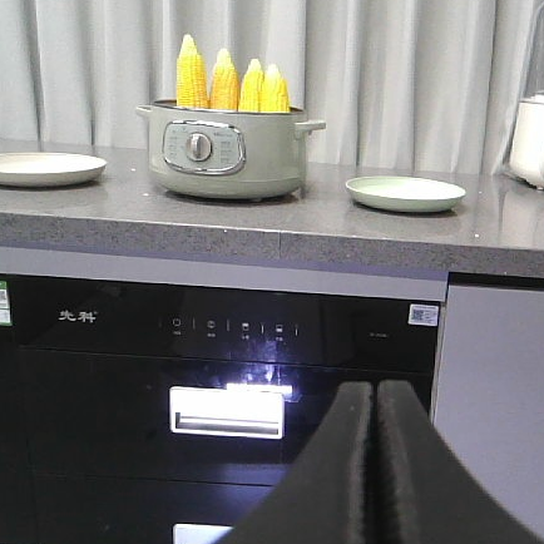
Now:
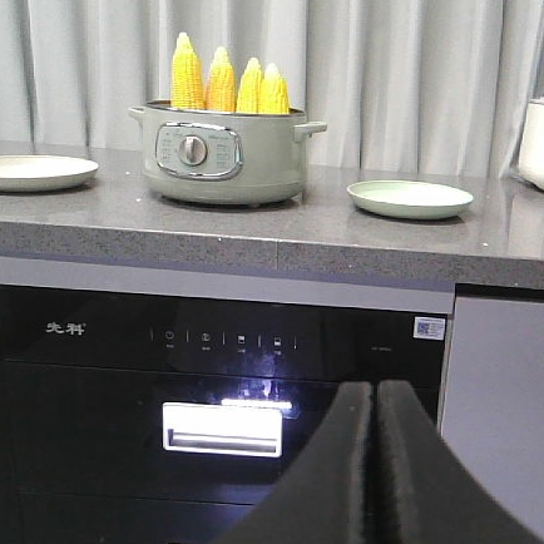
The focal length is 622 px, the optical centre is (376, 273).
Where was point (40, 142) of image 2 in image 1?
[47, 140]
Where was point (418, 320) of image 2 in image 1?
[412, 307]
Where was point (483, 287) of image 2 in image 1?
[474, 276]
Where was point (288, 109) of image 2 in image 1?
[289, 108]
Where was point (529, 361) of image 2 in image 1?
[518, 346]
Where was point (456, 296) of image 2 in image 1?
[449, 284]
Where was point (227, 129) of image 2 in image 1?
[231, 127]
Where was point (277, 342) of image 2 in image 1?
[279, 329]
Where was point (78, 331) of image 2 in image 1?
[89, 319]
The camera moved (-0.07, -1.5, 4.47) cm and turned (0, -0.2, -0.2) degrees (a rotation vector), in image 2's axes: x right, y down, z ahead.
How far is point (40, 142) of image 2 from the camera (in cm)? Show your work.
Same point in image 1: (47, 140)
Lens distortion: small
Corrected for the turn = (47, 140) rotated by (0, 0.2, 0.2) degrees = (50, 139)
Shift in x = 50 - 40 = 10 px
Pixels from centre = 50 - 376 = -326 px
Depth = (focal length * move right - pixels from centre * move ahead) / shift = (622 * (-0.07) - (-326) * 4.47) / 10 = (-43.54 - (-1457.22)) / 10 = 1413.68 / 10 = 141.4 cm
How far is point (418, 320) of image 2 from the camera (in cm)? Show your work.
Same point in image 1: (412, 307)
Lens distortion: small
Corrected for the turn = (412, 307) rotated by (0, 0.2, 0.2) degrees = (414, 307)
Shift in y = 307 - 320 = -13 px
Pixels from centre = 307 - 273 = 34 px
Depth = (focal length * move down - pixels from centre * move ahead) / shift = (622 * (-1.5) - 34 * 4.47) / (-13) = (-933 - 151.98) / (-13) = -1084.98 / (-13) = 83.5 cm
